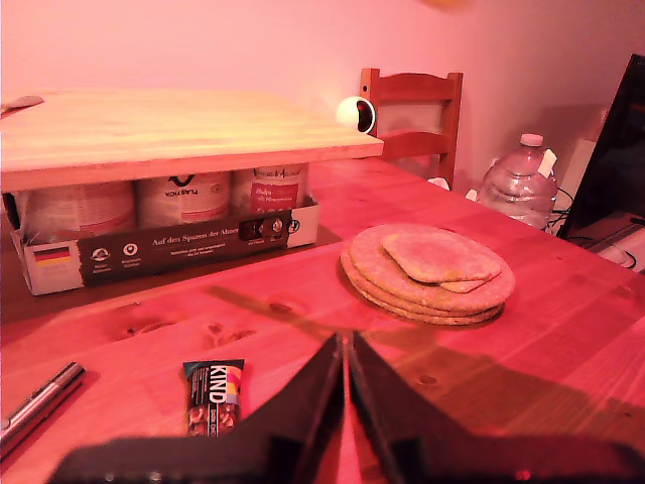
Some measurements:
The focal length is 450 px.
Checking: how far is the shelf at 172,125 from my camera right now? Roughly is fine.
49 cm
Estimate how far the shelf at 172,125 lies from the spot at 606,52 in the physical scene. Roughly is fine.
177 cm
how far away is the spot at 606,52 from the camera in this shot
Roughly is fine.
168 cm
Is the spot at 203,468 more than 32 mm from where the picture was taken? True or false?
true
